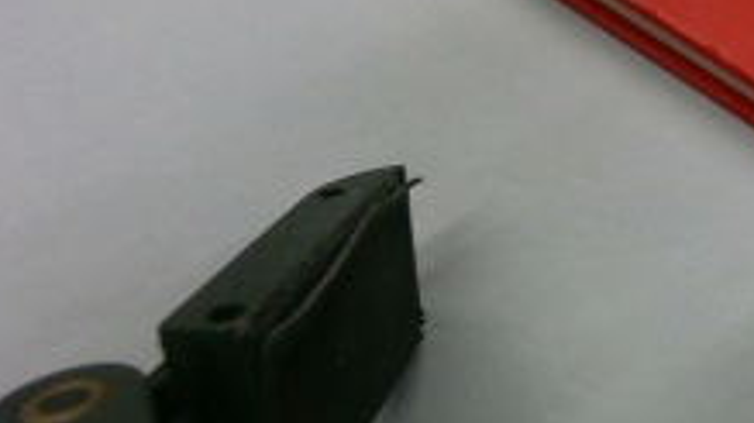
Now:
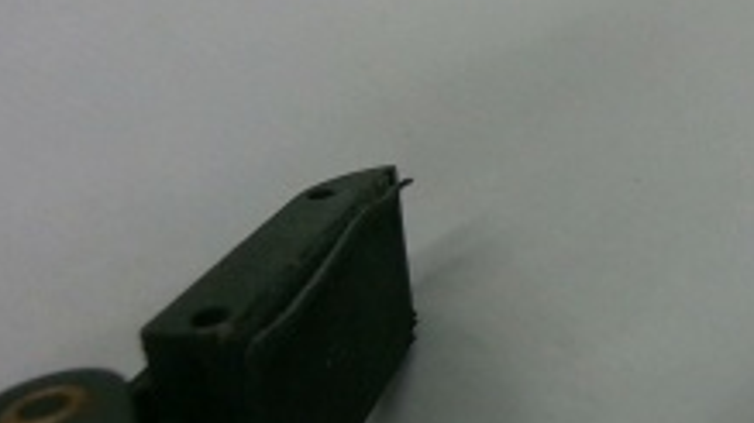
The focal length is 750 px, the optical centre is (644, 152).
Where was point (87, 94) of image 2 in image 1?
out of view
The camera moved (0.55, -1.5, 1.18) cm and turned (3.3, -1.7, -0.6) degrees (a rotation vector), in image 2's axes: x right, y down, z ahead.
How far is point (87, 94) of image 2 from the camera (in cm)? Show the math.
Same point in image 1: out of view, so can't triangulate
Depth ≈ 11.6 cm
